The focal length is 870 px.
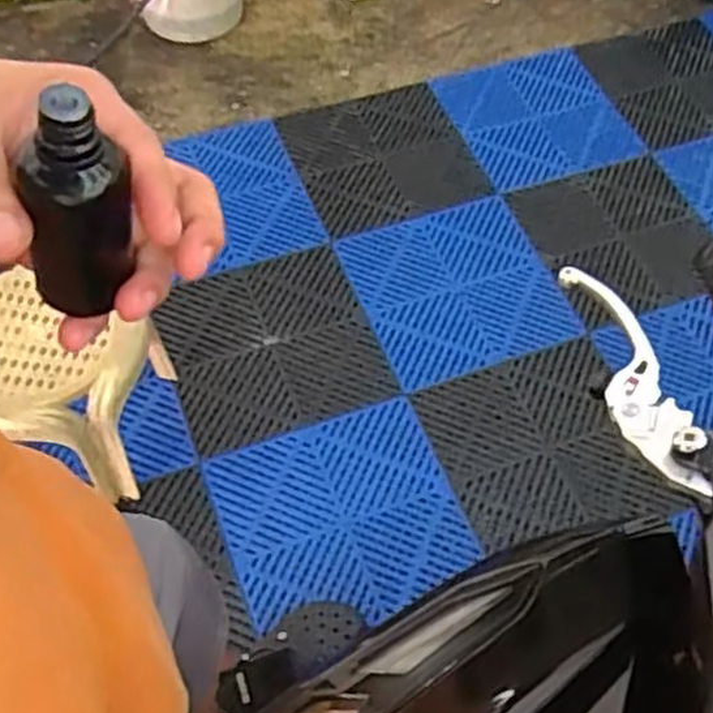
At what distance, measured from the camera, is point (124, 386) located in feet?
4.305

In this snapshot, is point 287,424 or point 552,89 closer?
point 287,424

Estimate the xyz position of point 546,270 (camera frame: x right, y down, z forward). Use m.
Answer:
(0.399, -0.180, 1.808)

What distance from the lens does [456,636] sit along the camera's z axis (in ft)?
1.675

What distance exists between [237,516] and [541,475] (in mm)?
542

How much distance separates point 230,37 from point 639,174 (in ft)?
3.291

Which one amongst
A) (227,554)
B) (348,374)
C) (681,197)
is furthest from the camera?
(681,197)

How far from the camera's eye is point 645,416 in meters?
0.475

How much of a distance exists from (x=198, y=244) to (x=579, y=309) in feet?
4.925

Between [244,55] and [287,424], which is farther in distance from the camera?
[244,55]

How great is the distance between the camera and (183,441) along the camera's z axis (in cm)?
154.0

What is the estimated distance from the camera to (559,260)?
182.6 cm

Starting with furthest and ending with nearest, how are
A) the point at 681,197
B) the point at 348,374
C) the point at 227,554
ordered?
the point at 681,197, the point at 348,374, the point at 227,554

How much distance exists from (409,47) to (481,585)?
1817 mm

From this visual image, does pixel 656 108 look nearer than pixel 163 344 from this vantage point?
No

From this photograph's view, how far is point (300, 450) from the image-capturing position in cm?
155.1

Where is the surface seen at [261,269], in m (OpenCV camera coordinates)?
(-0.188, -0.173, 1.730)

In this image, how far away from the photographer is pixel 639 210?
6.250 feet

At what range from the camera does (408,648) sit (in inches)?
20.57

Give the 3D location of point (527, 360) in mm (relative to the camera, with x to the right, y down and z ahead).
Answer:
(333, 8, 1680)

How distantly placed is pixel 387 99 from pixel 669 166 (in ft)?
2.161

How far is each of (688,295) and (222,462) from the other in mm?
993

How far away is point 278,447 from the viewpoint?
155.4cm
